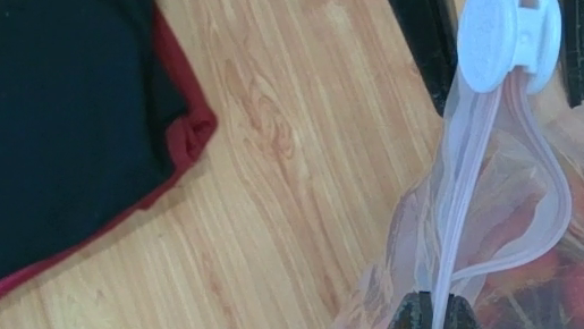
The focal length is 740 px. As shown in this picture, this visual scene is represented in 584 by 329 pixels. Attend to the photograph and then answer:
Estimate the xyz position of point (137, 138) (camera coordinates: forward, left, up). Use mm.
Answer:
(487, 92, 14)

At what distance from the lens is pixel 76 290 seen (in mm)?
557

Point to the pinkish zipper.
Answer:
[470, 178]

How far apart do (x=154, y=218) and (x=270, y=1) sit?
0.544 feet

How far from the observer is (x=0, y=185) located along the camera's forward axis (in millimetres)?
544

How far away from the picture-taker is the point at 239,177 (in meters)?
0.499

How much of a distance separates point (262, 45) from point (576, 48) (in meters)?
0.387

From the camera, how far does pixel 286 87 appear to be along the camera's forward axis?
489 mm

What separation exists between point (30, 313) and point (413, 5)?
517mm

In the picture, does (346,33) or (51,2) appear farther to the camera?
(51,2)

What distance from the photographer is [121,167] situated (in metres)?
0.493

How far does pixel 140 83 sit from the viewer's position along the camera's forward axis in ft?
1.613

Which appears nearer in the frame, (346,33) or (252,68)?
(346,33)

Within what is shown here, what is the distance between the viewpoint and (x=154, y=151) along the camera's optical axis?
0.484 metres

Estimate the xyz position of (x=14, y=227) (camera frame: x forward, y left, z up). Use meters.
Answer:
(0.538, 0.181, -0.044)

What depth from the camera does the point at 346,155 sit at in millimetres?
461

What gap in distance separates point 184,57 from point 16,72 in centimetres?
11.2

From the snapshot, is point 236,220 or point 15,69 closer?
point 236,220
